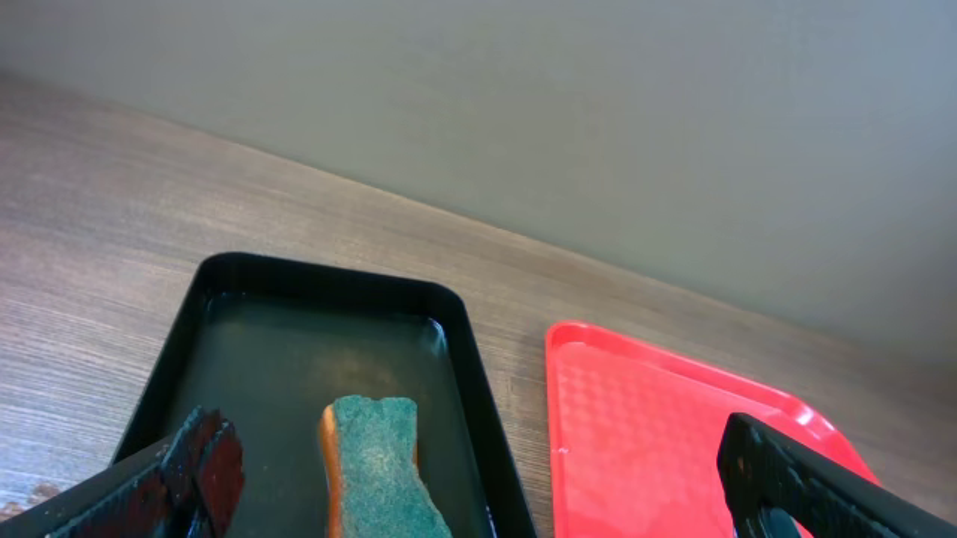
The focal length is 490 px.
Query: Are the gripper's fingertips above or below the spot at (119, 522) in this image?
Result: In the image, the gripper's fingertips are above the spot at (119, 522).
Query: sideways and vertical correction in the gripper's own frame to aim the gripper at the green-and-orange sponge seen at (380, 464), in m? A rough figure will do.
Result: Move the gripper 0.05 m to the left and 0.13 m down.
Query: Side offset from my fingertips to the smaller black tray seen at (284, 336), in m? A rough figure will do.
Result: Close to 0.14 m to the left.
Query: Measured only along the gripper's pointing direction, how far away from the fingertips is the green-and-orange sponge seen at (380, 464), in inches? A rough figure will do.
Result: 4 in or so.
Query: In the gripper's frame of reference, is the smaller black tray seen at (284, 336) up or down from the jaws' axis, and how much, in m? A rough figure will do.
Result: The up/down offset of the smaller black tray seen at (284, 336) from the tool axis, in gripper coordinates, is 0.12 m down.
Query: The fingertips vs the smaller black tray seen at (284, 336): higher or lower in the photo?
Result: The fingertips are lower in the photo.
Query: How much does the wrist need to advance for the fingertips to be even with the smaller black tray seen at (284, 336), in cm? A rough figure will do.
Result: 21 cm more.
